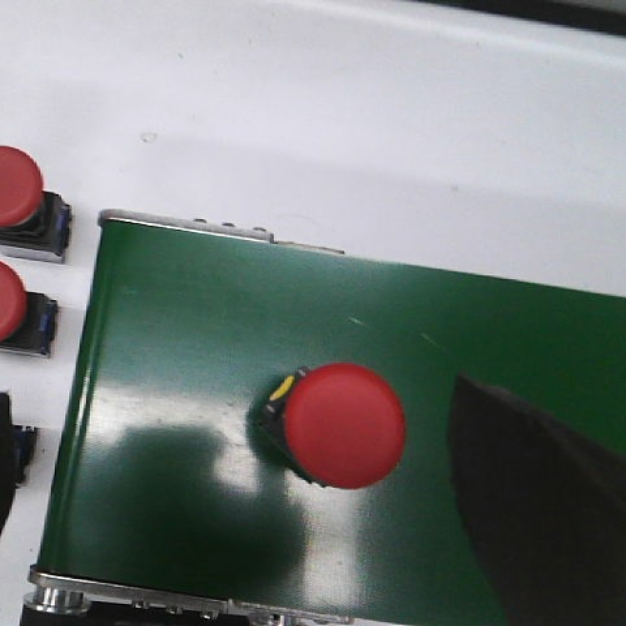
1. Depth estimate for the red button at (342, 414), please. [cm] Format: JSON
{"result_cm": 18.9}
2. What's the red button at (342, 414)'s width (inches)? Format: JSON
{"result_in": 1.4}
